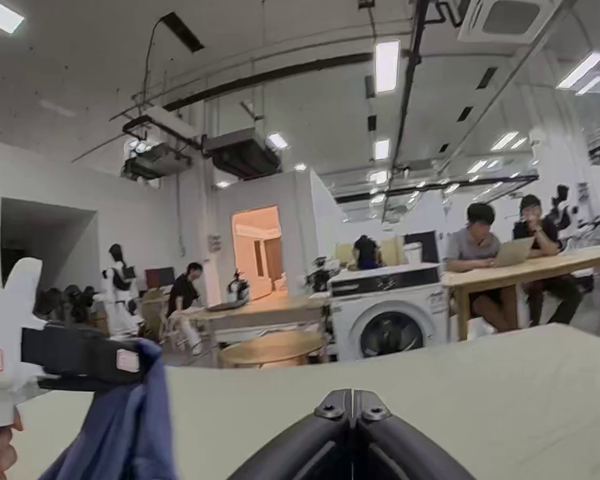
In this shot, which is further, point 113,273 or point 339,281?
point 113,273

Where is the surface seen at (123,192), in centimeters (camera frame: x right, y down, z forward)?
(-341.9, -93.0, 526.5)

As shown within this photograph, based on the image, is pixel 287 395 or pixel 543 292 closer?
pixel 287 395

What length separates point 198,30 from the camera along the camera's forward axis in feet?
15.05

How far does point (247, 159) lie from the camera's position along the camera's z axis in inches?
235.28

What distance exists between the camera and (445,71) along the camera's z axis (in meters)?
6.27

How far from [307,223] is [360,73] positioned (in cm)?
383.7

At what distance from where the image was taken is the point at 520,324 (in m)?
1.90

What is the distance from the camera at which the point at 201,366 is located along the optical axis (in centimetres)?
320.1

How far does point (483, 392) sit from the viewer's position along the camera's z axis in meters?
0.57

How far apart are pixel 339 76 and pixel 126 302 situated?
6369 millimetres

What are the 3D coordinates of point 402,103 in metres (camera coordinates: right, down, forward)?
(1.809, -2.558, 5.042)

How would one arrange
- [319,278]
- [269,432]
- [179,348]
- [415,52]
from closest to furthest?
[269,432], [319,278], [415,52], [179,348]

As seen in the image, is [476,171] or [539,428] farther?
[476,171]

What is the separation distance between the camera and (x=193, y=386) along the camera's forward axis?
0.96 meters

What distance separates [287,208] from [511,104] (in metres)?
6.35

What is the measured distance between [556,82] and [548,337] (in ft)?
24.27

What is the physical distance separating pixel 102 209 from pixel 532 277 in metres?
5.93

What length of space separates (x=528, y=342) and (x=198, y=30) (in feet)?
20.45

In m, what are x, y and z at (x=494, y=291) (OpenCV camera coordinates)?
(1.422, 0.367, 1.895)

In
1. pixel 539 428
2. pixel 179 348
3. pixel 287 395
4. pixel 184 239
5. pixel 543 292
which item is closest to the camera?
pixel 539 428

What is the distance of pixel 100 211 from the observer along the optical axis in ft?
15.43

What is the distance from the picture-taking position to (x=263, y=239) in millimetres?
6962
